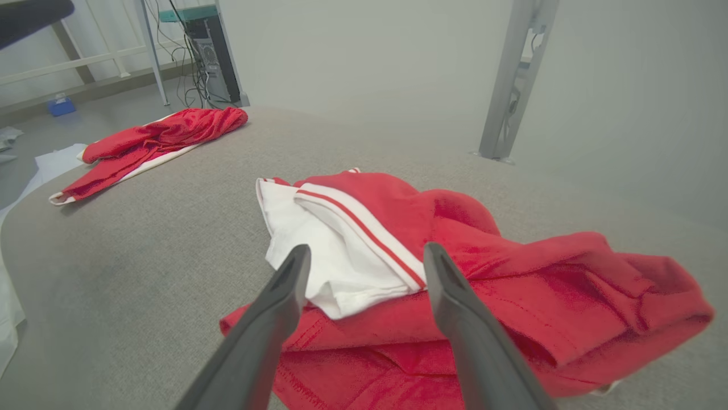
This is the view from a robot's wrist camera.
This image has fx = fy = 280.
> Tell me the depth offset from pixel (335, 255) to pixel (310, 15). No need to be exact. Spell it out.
fifty-seven centimetres
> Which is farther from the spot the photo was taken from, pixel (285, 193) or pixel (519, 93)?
pixel (519, 93)
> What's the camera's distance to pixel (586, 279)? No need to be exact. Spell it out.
fifteen centimetres
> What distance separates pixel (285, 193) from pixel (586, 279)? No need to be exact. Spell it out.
twenty-three centimetres
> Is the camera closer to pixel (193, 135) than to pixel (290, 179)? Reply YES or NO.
NO
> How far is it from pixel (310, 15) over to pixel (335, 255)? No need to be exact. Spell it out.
eighty-four centimetres
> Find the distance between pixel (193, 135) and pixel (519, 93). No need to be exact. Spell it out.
sixty-one centimetres
